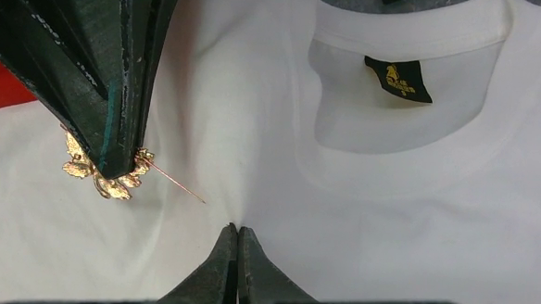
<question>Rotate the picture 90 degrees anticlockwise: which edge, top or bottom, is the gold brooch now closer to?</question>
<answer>bottom</answer>
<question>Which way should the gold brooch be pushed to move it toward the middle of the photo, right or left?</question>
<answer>right</answer>
